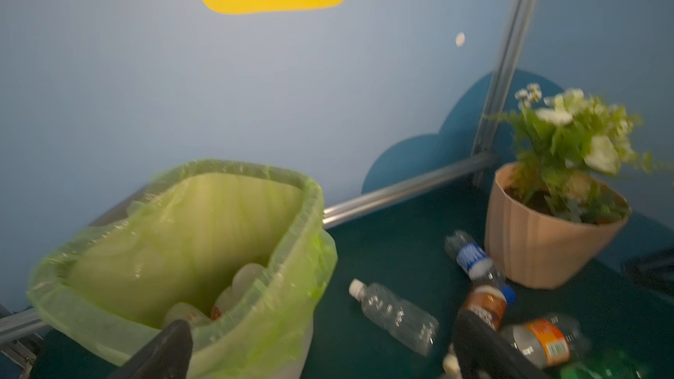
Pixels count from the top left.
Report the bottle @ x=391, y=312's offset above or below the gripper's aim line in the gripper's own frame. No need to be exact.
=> down 32 centimetres
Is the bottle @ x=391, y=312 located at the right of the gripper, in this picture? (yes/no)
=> yes
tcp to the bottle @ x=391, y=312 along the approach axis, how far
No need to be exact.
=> 24 centimetres
